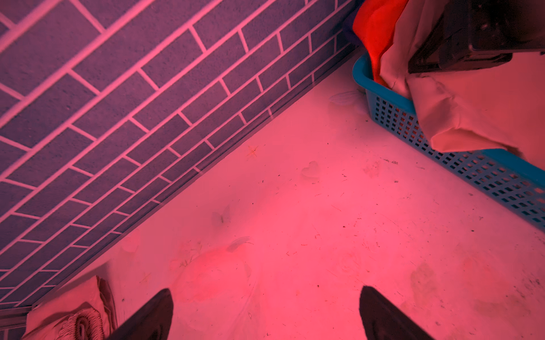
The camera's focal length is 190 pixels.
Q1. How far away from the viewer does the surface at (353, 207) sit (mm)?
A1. I'd estimate 316 millimeters.

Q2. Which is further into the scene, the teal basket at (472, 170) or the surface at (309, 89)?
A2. The surface at (309, 89) sits farther back.

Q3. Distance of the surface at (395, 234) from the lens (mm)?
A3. Close to 285 millimeters.

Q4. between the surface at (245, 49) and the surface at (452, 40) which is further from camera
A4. I'd go with the surface at (245, 49).

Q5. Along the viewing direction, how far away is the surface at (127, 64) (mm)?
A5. 255 millimeters, roughly.

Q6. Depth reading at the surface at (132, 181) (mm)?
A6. About 384 millimeters from the camera.

